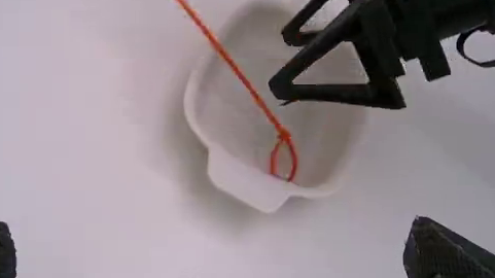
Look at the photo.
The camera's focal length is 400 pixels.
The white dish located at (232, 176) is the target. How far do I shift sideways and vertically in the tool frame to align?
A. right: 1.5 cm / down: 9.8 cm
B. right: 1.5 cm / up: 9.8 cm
A

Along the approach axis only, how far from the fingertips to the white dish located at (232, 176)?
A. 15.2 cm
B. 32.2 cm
A

